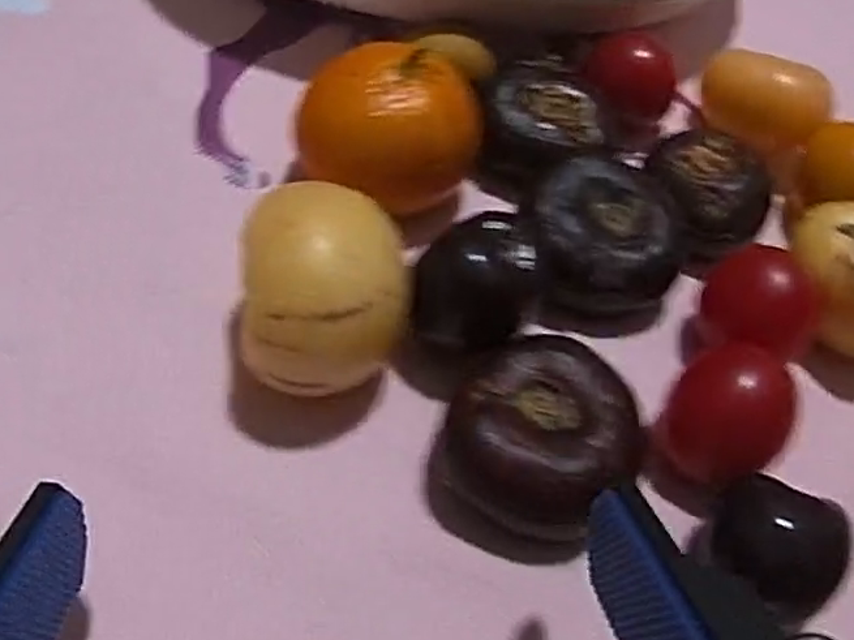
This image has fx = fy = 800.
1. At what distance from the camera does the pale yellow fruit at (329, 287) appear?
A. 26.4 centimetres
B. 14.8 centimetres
B
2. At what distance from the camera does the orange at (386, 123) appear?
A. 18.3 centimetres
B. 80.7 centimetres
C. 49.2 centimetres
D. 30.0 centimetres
A
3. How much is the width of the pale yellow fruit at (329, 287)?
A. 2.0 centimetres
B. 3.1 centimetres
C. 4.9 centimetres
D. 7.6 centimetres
B
